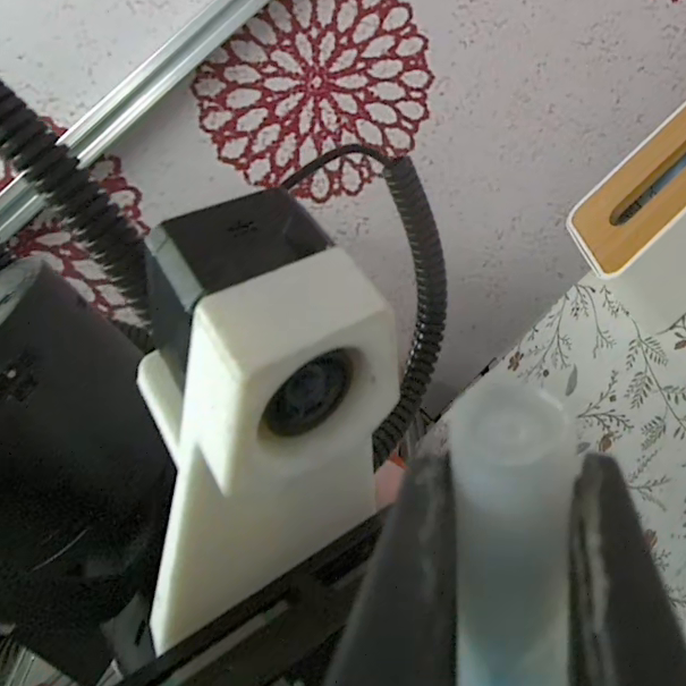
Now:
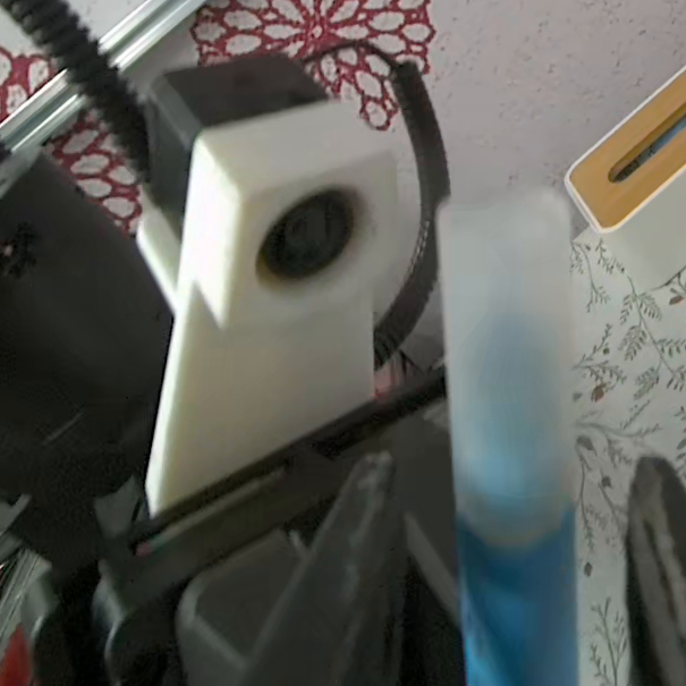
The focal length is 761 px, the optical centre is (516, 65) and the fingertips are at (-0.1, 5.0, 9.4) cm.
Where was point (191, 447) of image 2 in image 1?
[194, 592]
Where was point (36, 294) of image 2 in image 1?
[39, 415]
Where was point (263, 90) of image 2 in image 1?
[260, 234]
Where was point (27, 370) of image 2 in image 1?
[31, 489]
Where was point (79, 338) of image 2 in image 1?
[82, 458]
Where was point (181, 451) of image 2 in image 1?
[185, 597]
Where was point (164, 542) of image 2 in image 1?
out of view
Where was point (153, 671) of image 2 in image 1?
out of view
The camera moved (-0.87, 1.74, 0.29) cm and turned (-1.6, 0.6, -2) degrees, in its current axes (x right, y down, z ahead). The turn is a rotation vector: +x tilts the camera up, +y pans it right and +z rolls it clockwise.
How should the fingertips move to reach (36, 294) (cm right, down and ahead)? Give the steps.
Same point in image 1: (39, 415)
Lens distortion: small, but non-square pixels can throw off triangulation
Depth ≈ 19.0 cm
Right of the camera ≈ -12.0 cm
Down from the camera ≈ 5.4 cm
Offset = (right, down, depth) − fingertips = (-12.0, 5.4, 19.0) − (-0.1, 5.0, 9.4) = (-11.9, 0.4, 9.6) cm
If I closed now, would that point be between the fingertips? no
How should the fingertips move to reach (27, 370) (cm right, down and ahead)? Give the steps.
Same point in image 1: (31, 489)
Lens distortion: small, but non-square pixels can throw off triangulation
Depth ≈ 18.9 cm
Right of the camera ≈ -12.2 cm
Down from the camera ≈ 7.1 cm
Offset = (right, down, depth) − fingertips = (-12.2, 7.1, 18.9) − (-0.1, 5.0, 9.4) = (-12.1, 2.1, 9.5) cm
If I closed now, would that point be between the fingertips? no
